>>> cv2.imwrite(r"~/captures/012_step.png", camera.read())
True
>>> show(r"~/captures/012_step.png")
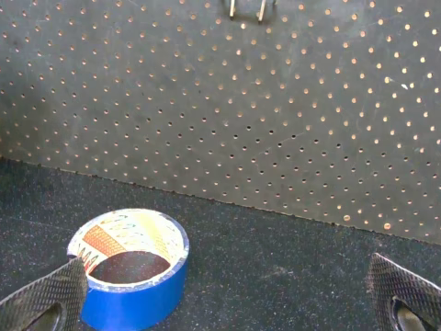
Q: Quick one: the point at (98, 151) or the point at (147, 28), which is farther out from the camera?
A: point at (98, 151)
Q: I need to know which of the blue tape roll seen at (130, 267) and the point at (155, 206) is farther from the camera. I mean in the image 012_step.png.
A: point at (155, 206)
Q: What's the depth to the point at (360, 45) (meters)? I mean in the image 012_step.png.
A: 0.291
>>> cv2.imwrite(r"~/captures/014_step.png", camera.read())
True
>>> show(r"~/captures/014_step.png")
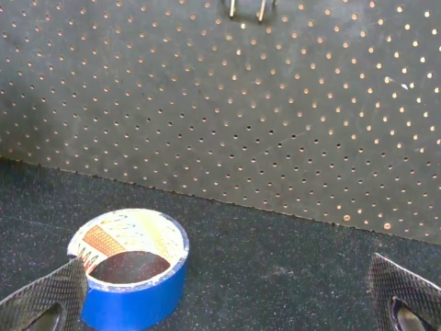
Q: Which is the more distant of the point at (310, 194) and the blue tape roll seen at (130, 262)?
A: point at (310, 194)
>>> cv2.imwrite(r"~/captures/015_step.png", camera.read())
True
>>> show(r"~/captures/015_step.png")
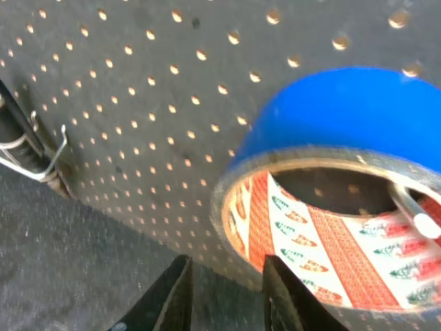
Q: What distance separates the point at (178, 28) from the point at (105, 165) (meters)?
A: 0.149
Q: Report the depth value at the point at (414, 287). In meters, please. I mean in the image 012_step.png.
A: 0.075
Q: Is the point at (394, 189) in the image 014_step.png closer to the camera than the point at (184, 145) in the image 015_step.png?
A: Nope
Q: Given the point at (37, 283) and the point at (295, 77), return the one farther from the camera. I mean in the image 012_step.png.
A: point at (295, 77)
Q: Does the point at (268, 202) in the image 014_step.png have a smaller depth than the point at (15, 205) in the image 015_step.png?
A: Nope
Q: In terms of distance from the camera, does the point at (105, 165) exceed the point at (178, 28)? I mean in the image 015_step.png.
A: Yep
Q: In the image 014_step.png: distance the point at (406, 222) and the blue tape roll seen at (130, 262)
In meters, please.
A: 0.323
